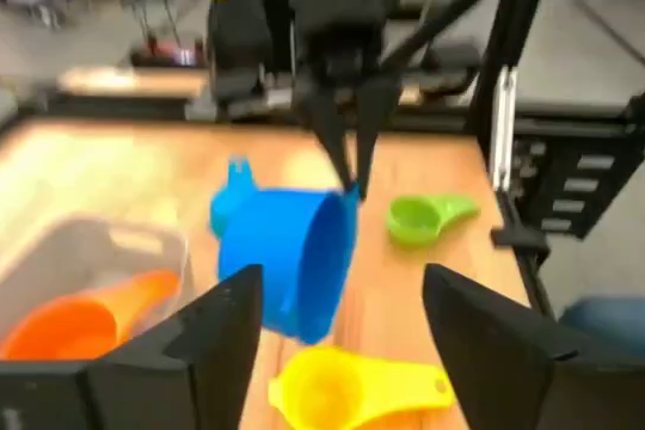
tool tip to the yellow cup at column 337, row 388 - 21.4 cm.
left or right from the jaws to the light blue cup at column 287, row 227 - Left.
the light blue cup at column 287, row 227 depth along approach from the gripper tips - 6.7 cm.
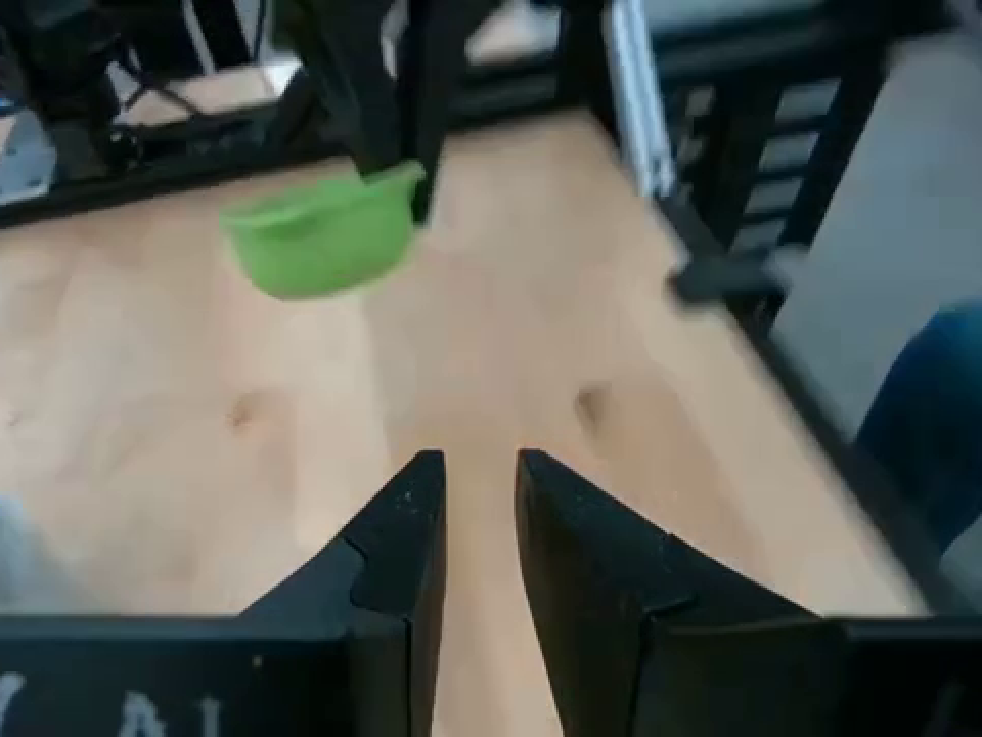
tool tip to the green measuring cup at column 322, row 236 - 10.1 cm.
